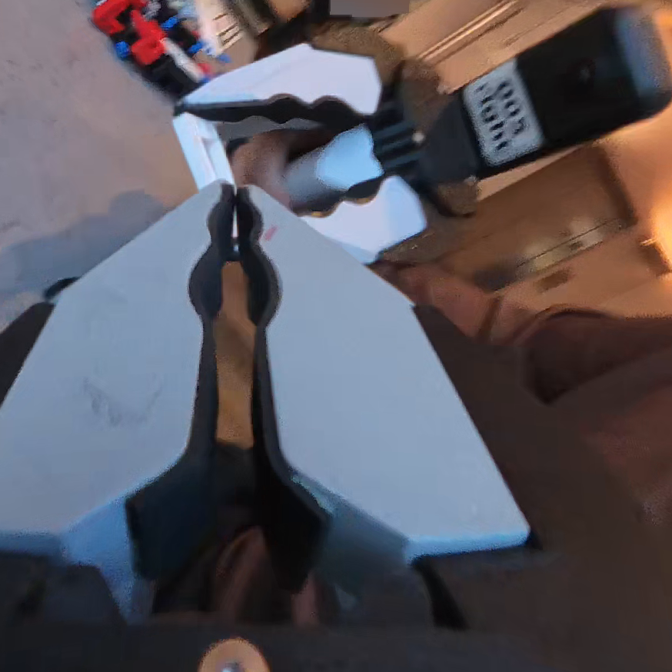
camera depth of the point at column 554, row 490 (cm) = 7.7
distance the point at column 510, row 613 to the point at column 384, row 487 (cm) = 1.6
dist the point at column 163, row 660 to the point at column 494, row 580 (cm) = 3.3
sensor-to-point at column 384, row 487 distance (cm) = 7.4
